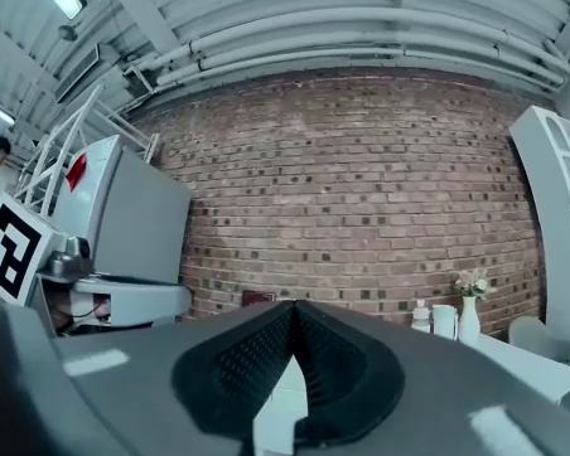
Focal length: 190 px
[INFO] camera depth of the spot at (401, 43): 80.0 centimeters
[INFO] camera depth of the spot at (189, 108): 136.5 centimeters
[INFO] camera depth of the spot at (165, 92): 152.8 centimeters
